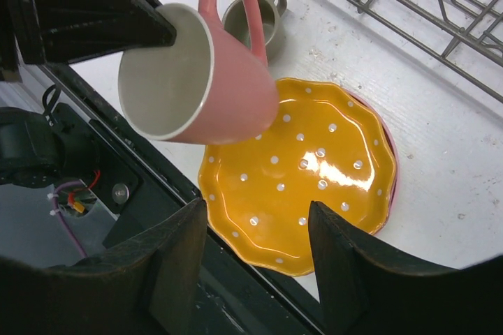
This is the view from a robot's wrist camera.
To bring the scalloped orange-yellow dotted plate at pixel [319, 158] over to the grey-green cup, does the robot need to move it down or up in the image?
up

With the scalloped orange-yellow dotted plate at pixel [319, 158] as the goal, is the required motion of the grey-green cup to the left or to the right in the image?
right

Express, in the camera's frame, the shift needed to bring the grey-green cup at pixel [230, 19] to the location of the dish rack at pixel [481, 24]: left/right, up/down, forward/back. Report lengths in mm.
right: 258 millimeters, down: 23 millimeters and back: 40 millimeters

